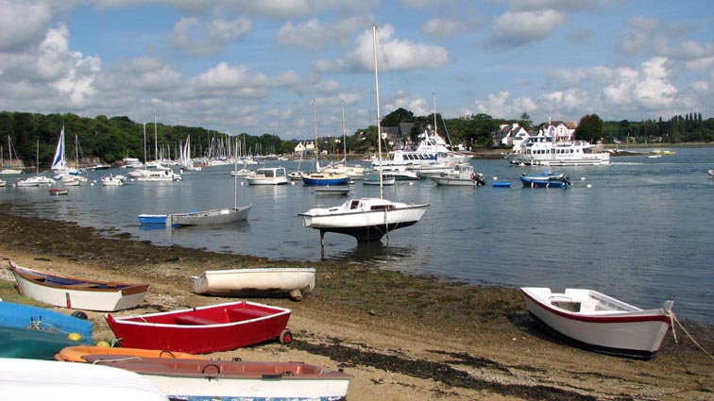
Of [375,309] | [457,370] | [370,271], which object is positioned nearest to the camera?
[457,370]

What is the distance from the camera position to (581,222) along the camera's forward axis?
4250cm

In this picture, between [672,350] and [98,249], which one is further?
[98,249]

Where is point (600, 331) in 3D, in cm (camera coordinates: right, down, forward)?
(551, 297, 1428)

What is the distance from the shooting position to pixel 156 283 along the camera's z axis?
21234 mm

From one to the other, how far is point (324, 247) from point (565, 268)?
476 inches

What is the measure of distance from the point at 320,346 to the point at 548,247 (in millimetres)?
21074

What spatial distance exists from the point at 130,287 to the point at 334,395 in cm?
815

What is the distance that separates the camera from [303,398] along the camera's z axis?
354 inches

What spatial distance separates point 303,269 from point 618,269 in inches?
549

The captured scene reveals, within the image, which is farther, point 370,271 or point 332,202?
point 332,202

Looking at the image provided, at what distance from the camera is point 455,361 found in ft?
42.5

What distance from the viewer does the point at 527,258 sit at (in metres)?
28.5

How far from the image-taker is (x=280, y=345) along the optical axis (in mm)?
13148

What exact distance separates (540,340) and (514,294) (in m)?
4.91

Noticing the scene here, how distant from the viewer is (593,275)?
81.5 ft

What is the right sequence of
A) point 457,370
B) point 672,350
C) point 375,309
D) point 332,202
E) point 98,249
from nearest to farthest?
point 457,370 → point 672,350 → point 375,309 → point 98,249 → point 332,202

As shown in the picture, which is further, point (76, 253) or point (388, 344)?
point (76, 253)

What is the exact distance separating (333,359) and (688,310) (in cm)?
1239

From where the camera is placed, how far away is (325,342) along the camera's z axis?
549 inches

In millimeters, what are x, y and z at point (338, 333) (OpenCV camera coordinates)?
(-440, 3179, 15047)

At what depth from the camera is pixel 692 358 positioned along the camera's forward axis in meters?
14.5

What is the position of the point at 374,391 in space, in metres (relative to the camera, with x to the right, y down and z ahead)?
(0.29, 3.19, 10.54)
